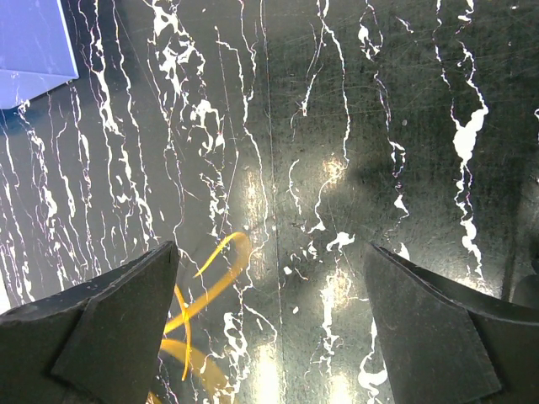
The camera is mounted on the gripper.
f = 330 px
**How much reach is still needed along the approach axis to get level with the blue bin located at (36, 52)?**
0.266 metres ahead.

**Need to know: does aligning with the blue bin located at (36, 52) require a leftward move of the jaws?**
yes

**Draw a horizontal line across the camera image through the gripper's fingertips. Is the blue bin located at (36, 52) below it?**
No.

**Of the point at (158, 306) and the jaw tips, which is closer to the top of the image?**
The jaw tips are nearer the top of the image than the point at (158, 306).

